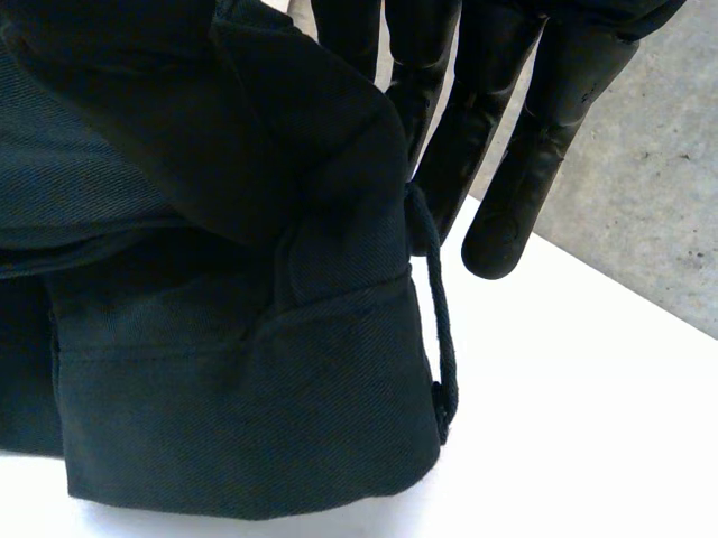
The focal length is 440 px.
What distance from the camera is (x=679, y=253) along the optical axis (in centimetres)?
53.3

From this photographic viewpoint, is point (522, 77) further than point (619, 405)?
Yes

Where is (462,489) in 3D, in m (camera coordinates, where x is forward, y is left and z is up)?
(0.305, -0.075, -0.156)

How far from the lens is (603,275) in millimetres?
579

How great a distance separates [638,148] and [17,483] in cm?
66.7

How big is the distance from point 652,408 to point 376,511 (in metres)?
0.30

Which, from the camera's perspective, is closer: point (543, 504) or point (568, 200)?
point (543, 504)

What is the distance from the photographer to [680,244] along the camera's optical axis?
1.742 feet

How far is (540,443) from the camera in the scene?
34.9 cm

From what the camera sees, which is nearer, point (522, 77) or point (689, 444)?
point (689, 444)

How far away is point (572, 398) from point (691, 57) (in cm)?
41.3

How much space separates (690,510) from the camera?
336 mm

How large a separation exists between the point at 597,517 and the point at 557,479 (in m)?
0.03

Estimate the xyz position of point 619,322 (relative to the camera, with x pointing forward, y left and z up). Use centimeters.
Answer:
(50.6, -30.5, -6.6)

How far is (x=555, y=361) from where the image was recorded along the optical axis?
42.7cm

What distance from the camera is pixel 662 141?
1.721ft

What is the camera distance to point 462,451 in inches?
12.90

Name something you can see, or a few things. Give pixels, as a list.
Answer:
- hem [224, 381]
- drawstring [442, 325]
